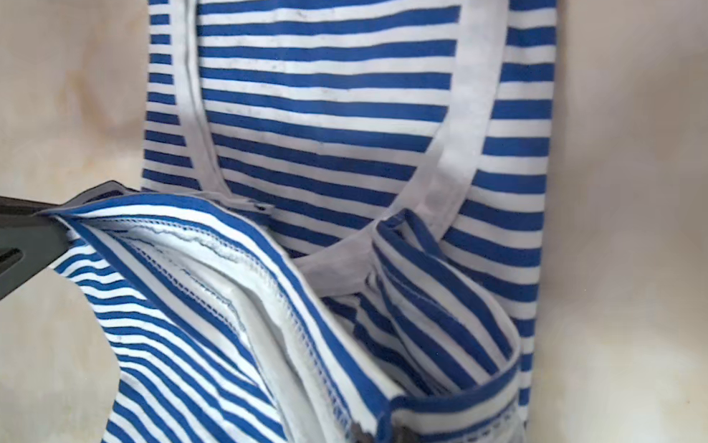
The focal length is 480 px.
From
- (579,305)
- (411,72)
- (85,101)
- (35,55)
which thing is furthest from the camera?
(35,55)

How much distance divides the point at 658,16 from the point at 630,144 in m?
0.030

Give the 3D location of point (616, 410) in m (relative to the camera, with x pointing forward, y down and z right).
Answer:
(0.126, 0.046, 0.069)

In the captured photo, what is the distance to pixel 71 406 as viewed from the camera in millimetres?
363

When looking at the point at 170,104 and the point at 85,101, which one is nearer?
the point at 170,104

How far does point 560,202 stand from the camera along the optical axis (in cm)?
13.1

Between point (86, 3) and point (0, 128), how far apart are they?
0.621 ft

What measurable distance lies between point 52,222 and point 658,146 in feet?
0.762

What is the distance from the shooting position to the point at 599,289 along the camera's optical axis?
4.96 inches

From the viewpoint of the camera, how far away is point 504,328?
5.05 inches

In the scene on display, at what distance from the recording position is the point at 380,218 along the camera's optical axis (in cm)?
16.9

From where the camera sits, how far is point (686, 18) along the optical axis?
0.350 ft

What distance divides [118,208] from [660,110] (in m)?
0.193

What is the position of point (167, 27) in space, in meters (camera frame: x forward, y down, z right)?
(0.247, -0.093, -0.094)

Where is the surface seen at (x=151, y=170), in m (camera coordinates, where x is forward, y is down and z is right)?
(0.268, -0.027, -0.108)

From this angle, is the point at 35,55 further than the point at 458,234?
Yes

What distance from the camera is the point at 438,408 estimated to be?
103 millimetres

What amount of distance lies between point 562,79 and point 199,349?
0.181 meters

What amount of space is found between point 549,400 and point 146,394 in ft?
0.674

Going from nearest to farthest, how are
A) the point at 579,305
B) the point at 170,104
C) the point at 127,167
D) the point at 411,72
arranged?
the point at 579,305 → the point at 411,72 → the point at 170,104 → the point at 127,167

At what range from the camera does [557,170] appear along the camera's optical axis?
130 mm

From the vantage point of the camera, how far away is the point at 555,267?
13.3 centimetres

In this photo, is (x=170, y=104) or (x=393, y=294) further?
(x=170, y=104)
